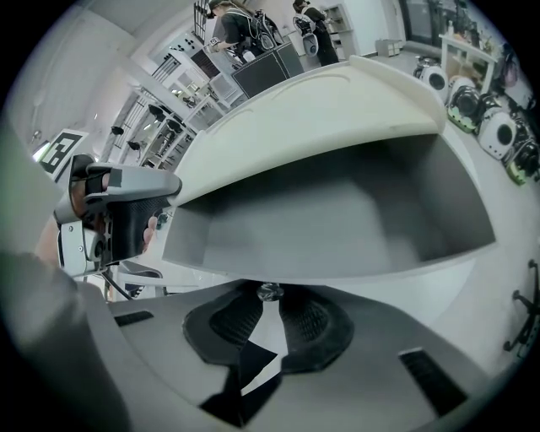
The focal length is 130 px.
* **the surface at [159, 176] distance to camera:** 10 cm
* **sensor-to-surface at [189, 195] distance:** 11 cm
* **depth at the surface at [233, 179]:** 9 cm
